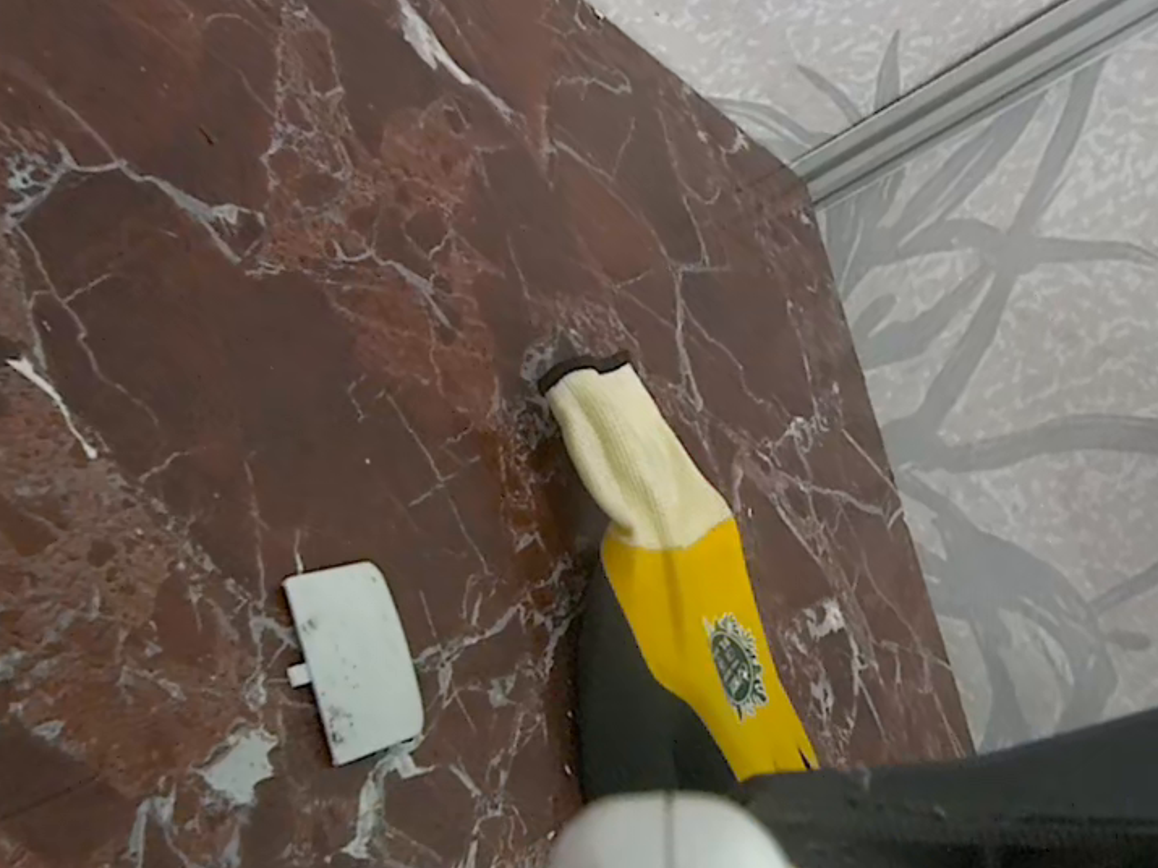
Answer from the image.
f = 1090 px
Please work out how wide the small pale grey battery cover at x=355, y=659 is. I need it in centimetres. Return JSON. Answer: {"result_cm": 3.4}
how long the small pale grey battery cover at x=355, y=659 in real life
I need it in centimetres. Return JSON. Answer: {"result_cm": 5.1}
